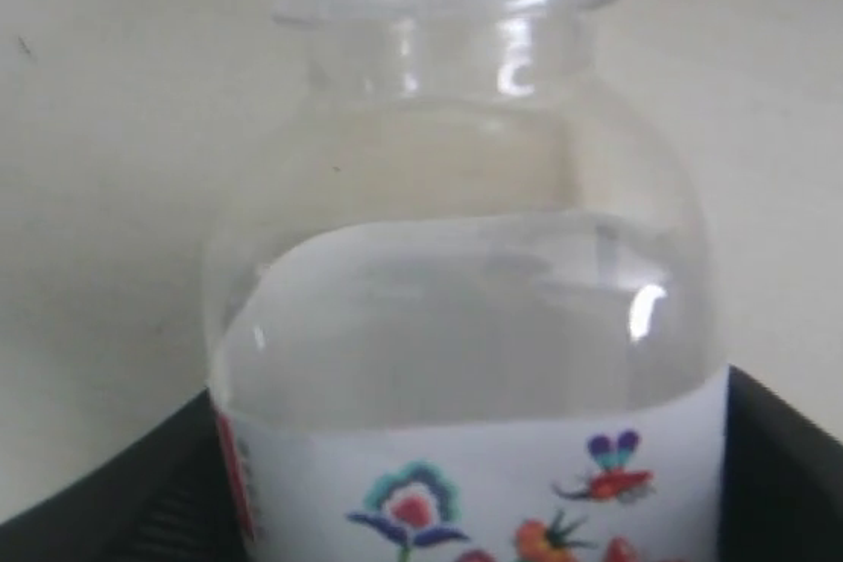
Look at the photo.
How far off are the gripper fingertips from the small bottle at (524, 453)?
About 43 mm.

